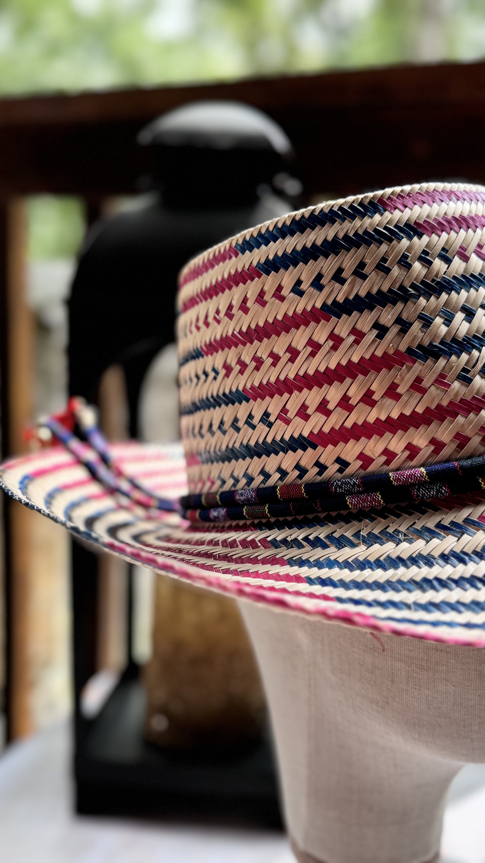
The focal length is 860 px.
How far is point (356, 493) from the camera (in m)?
0.28
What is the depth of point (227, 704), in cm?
50.2
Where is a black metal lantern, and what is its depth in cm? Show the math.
Pixel: (131, 330)
Edges: (141, 811), (183, 107)
Size in the image = sqrt((183 - 141)**2 + (811 - 107)**2) = 705 px
Physical size ~ 37.7 cm
Distance from the camera = focal length * physical size / size in the image = 860 * 37.7 / 705 = 46.0 cm
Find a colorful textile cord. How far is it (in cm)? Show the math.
Pixel: (100, 454)
Edges: (58, 414), (165, 511)
Size in the image = sqrt((165 - 58)**2 + (511 - 414)**2) = 144 px
Physical size ~ 6.6 cm
Distance from the camera = focal length * physical size / size in the image = 860 * 6.6 / 144 = 39.4 cm
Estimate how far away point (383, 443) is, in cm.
28.7
